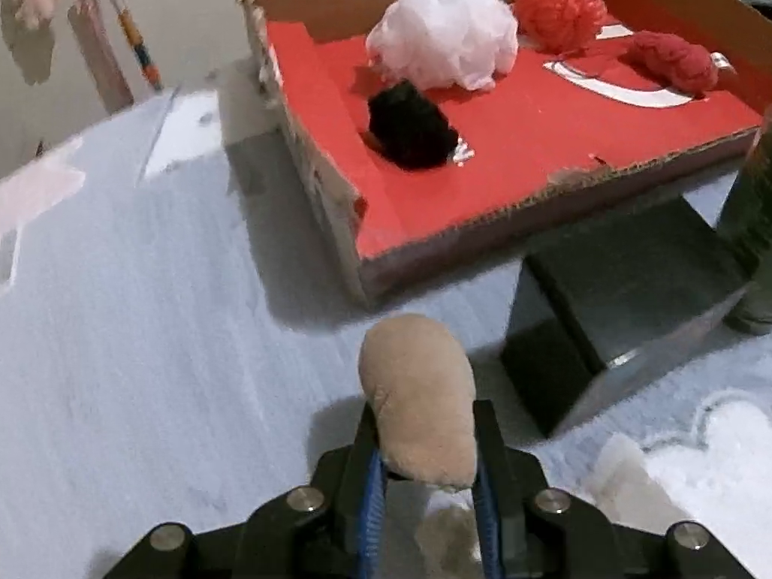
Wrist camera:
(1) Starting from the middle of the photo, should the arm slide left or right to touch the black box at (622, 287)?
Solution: Right.
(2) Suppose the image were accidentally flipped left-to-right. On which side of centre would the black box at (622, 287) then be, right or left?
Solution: Left.
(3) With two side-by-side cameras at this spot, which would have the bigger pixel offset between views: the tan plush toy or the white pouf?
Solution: The tan plush toy.
